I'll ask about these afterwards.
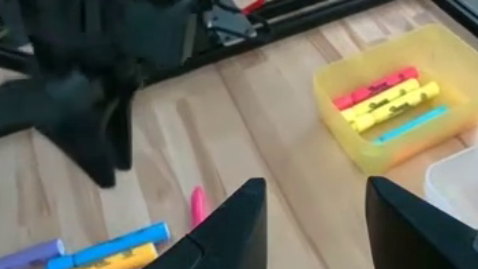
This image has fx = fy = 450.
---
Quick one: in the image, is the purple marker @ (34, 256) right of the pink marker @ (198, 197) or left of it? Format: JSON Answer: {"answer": "left"}
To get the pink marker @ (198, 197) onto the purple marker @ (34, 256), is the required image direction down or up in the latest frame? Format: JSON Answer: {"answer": "down"}
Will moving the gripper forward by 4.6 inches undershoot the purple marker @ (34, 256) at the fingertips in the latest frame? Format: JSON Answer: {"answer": true}
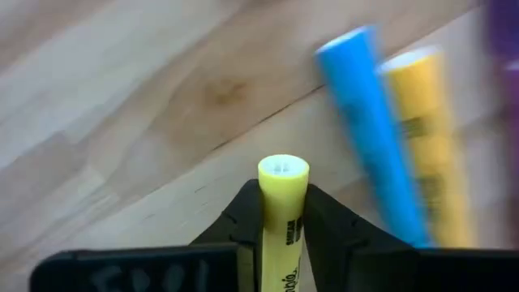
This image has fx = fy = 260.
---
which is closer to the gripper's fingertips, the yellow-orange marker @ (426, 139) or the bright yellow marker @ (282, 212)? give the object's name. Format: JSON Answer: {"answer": "bright yellow marker"}
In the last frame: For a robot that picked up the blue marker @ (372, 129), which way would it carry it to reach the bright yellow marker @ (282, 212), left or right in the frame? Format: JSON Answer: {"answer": "left"}
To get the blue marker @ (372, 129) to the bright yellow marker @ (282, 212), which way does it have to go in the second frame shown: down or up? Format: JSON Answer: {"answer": "down"}
